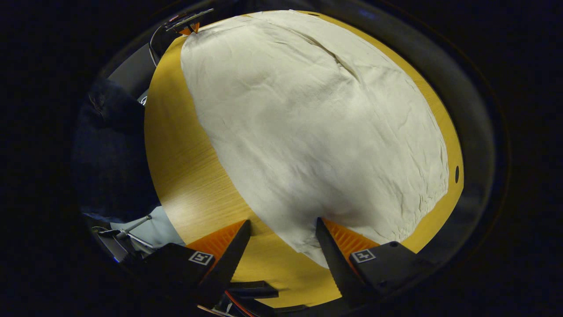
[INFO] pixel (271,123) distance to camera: 14.5 cm
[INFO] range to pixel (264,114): 14.5 cm
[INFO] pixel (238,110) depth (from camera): 14.7 cm
